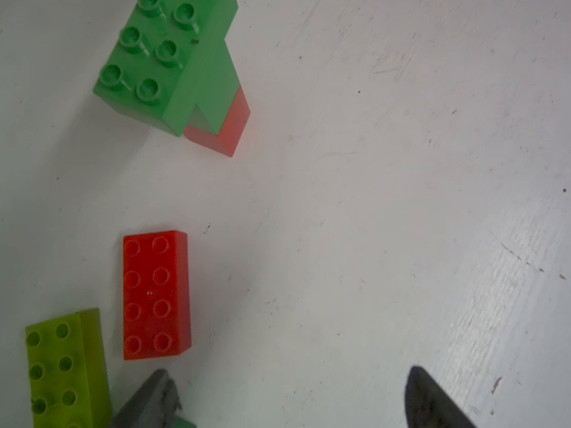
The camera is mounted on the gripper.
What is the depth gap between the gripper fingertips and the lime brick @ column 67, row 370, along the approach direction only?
63 millimetres from the fingertips.
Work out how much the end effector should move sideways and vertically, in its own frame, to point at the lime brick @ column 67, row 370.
Move 120 millimetres to the left and 78 millimetres down.
